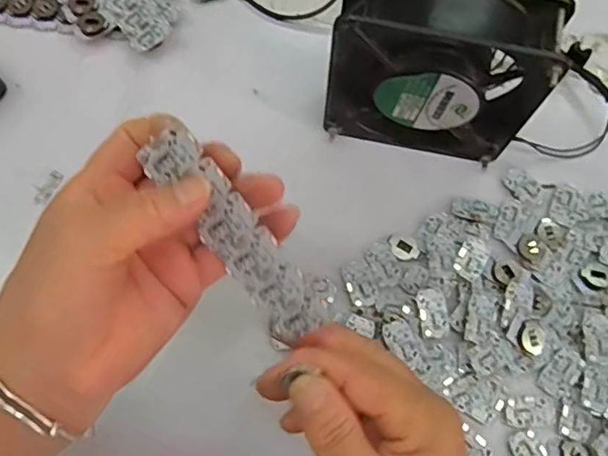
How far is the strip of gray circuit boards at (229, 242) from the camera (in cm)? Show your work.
Edges: (159, 132), (315, 328)
Real size ≈ 11.0 cm
Size in the image = sqrt((315 - 159)^2 + (328 - 132)^2) = 251 px
Focal length ≈ 560 px
Distance from the camera = focal length * real size / size in the image = 560 * 11.0 / 251 = 24.5 cm
